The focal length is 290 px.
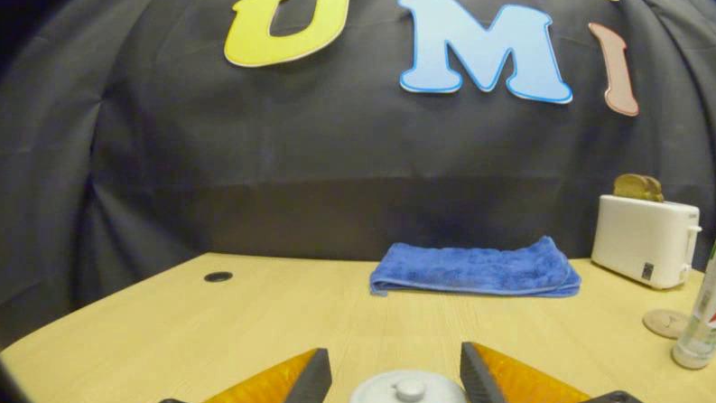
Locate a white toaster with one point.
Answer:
(646, 238)

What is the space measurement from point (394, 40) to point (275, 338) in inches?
26.63

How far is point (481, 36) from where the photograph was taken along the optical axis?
1.690ft

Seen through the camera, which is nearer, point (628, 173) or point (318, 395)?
point (318, 395)

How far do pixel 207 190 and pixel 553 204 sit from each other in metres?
0.81

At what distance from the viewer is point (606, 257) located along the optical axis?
439 millimetres

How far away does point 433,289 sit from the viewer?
45.1 cm

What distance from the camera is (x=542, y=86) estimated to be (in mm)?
497

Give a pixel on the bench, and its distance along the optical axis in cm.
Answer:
[170, 339], 28.2 cm

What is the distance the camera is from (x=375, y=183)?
591 millimetres

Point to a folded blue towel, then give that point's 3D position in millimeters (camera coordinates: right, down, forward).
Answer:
[477,268], at (211, 134, 466)

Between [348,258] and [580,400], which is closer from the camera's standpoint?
[580,400]

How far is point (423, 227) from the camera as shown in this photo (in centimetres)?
58.8

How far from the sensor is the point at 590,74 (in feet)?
1.53

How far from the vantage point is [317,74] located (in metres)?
0.59

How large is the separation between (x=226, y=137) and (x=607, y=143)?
90.2 cm

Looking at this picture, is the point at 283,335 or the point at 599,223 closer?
the point at 283,335

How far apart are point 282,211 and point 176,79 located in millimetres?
536

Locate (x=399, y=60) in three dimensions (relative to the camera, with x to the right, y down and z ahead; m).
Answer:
(0.080, -0.351, 0.556)

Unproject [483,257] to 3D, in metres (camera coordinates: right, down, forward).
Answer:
(0.249, 0.125, 0.523)
